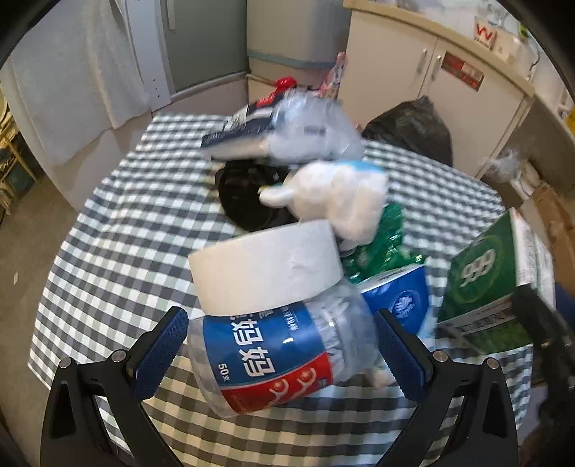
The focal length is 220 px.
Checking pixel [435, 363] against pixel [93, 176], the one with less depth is pixel [435, 363].
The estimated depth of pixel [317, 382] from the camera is 0.087m.
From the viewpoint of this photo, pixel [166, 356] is 0.079m away.
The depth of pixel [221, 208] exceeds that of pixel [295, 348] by 0.108m.
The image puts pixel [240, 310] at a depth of 0.086m.
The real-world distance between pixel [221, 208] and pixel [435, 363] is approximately 0.190m.
